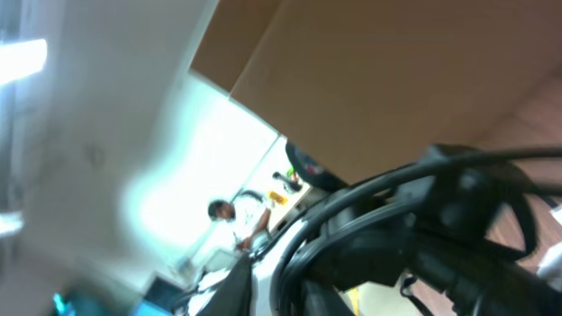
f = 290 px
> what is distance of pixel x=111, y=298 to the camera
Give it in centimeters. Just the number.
367.1
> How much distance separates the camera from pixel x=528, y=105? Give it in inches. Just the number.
26.5
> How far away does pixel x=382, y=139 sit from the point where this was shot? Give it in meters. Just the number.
0.810
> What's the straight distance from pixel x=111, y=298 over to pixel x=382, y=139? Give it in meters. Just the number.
4.192
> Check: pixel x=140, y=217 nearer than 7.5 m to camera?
Yes.
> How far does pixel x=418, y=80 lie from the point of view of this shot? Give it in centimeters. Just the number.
72.1
